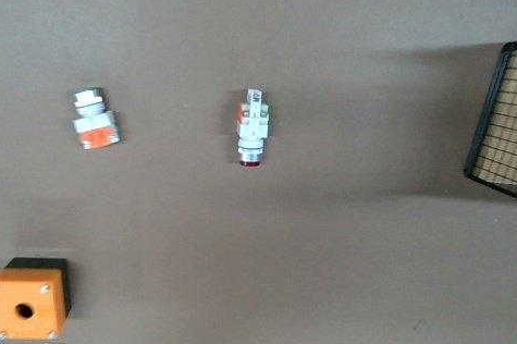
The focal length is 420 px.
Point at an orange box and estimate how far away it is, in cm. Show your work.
Location: (28, 298)
Edge pixels: (28, 258), (28, 339)
Span in pixels = 339 - 258 = 81 px
True span ~ 9.8 cm
Depth = focal length * true span / span in pixels = 420 * 9.8 / 81 = 50.8 cm
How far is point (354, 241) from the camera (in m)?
0.550
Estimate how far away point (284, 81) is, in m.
0.478
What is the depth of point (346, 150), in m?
0.509
